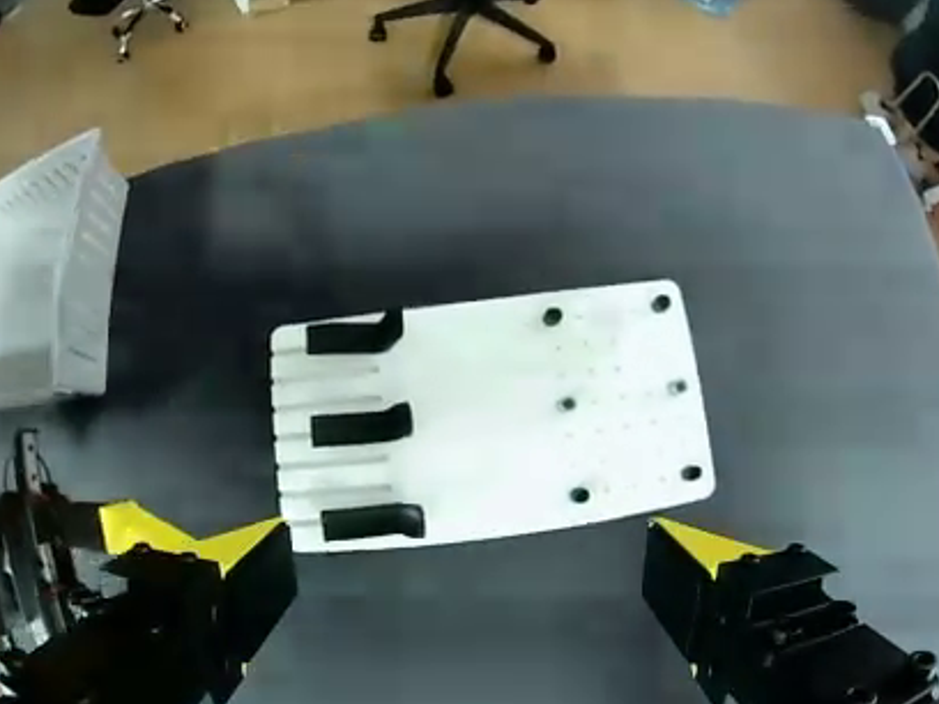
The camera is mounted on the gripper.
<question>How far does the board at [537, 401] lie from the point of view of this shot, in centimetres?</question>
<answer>About 31.9 centimetres.</answer>
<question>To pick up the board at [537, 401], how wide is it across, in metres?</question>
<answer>About 0.159 metres, judging by the image.</answer>
